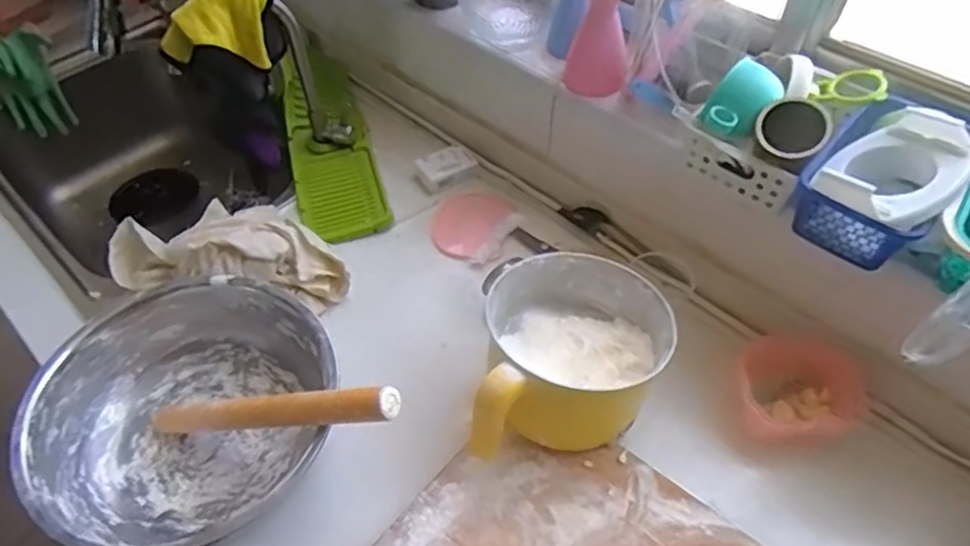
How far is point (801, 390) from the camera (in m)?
0.633
